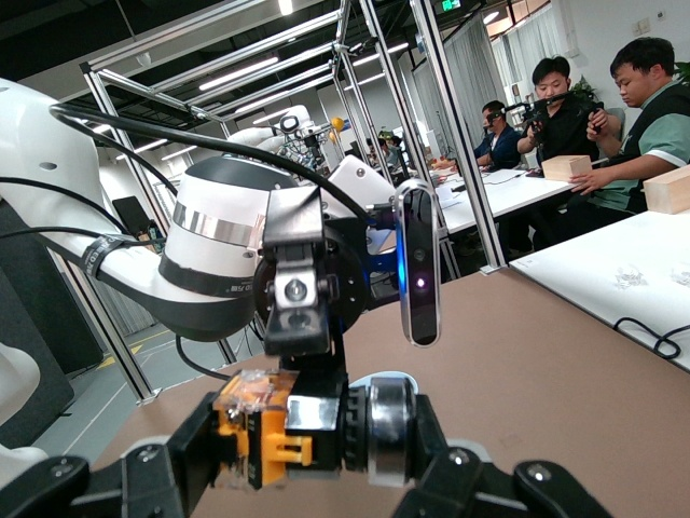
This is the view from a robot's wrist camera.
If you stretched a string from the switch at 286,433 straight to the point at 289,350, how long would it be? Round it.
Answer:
Around 3 cm
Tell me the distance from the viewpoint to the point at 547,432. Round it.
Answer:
Around 61 cm
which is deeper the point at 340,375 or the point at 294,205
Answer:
The point at 294,205
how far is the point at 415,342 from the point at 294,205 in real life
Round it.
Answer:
Around 10 cm
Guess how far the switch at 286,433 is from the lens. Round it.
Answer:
Around 12 cm
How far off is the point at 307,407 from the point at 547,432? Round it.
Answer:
Around 61 cm
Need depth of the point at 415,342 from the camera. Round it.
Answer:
Around 22 cm
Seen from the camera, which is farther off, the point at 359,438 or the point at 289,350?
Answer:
The point at 289,350
